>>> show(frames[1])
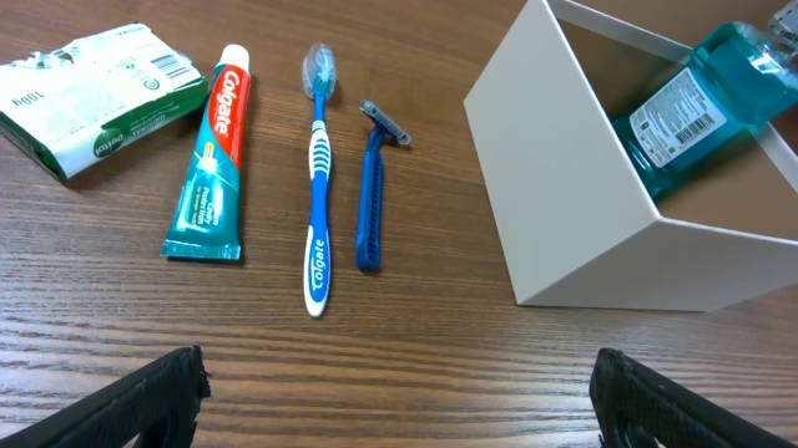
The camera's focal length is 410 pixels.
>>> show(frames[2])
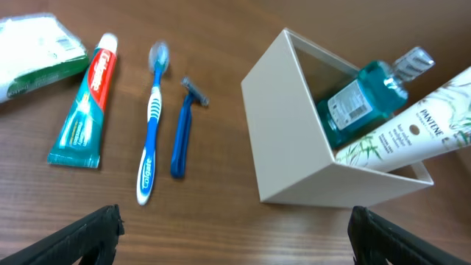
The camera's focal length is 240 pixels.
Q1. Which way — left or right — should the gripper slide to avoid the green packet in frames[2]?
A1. right

